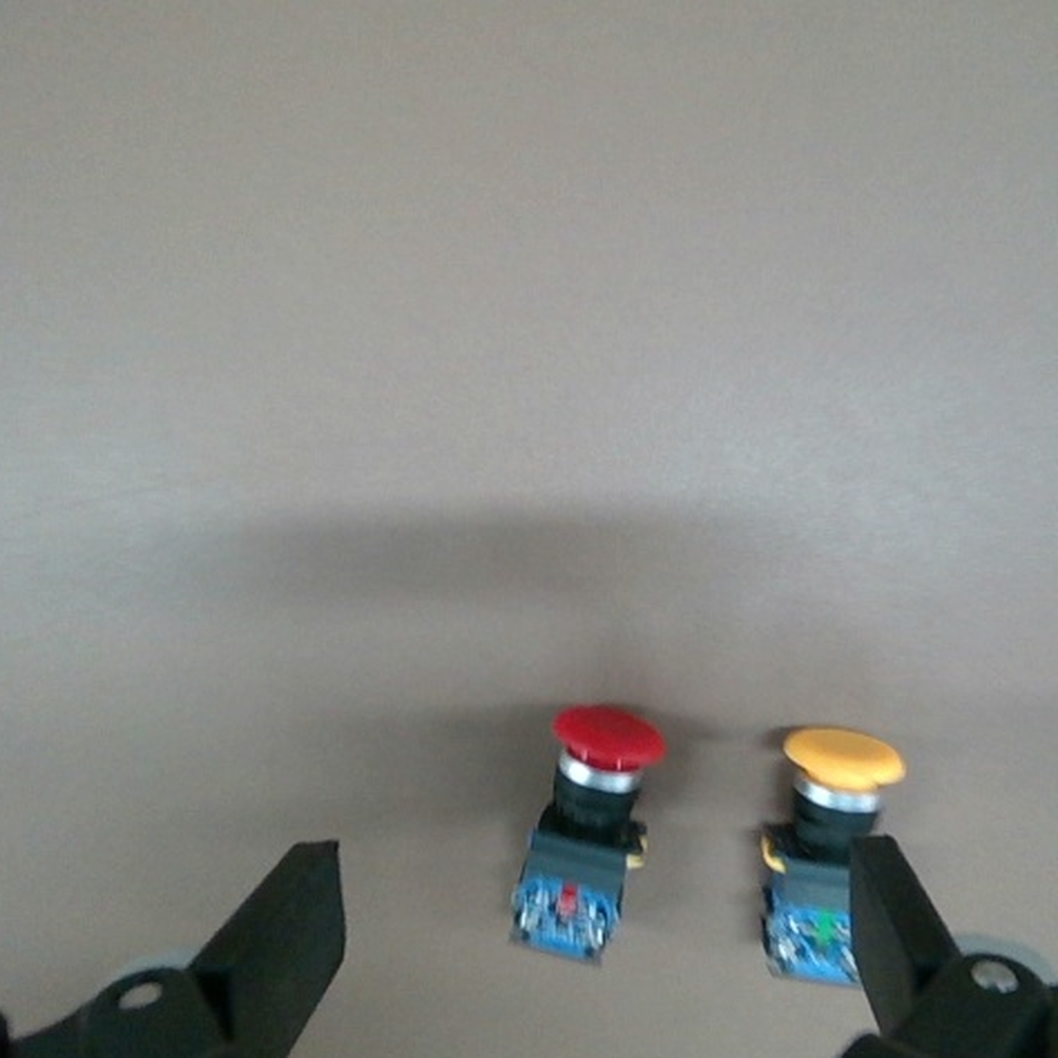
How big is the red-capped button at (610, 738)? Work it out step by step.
Real size ≈ 3.5 cm
Opposite edges: (559, 738), (661, 738)
Apparent size = 661 - 559 = 102 px
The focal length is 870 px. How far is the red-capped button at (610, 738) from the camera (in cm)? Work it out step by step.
Depth = focal length · real size / apparent size = 870 · 3.5 / 102 = 29.9 cm
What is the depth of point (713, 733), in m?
0.30
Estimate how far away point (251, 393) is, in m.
0.30
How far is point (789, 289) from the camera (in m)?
0.30
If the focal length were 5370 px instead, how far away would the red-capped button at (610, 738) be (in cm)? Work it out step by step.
Depth = focal length · real size / apparent size = 5370 · 3.5 / 102 = 184.3 cm
